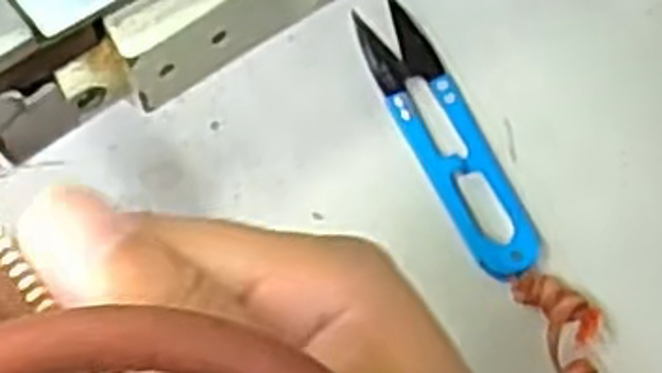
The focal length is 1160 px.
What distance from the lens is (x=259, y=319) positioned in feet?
0.71

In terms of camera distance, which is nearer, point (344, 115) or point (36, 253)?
point (36, 253)

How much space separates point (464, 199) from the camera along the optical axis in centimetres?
34.1

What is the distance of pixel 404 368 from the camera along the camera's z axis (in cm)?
21.2

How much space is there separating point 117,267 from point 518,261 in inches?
6.10

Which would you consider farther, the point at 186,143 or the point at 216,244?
the point at 186,143

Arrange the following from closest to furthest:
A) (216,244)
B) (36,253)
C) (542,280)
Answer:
(36,253), (216,244), (542,280)

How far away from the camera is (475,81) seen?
1.185 feet

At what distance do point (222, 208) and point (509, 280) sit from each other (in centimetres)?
8.8

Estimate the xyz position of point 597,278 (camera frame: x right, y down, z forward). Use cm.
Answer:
(7.8, 2.7, 33.5)

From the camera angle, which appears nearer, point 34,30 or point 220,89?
point 34,30

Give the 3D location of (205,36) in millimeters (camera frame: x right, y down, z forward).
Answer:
(-26, -31, 239)

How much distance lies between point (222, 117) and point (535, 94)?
98mm

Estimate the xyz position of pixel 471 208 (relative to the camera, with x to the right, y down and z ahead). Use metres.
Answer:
(0.042, 0.007, 0.341)

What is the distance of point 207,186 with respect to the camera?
352mm

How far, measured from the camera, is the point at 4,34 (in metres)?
0.21

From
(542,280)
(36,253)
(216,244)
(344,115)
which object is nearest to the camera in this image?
(36,253)

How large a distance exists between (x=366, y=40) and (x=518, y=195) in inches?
2.81

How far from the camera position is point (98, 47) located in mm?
230

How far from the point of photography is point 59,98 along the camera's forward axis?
9.05 inches

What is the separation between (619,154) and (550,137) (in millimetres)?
22

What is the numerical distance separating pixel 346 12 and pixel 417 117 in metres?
0.04

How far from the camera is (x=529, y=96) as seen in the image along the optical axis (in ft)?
1.17
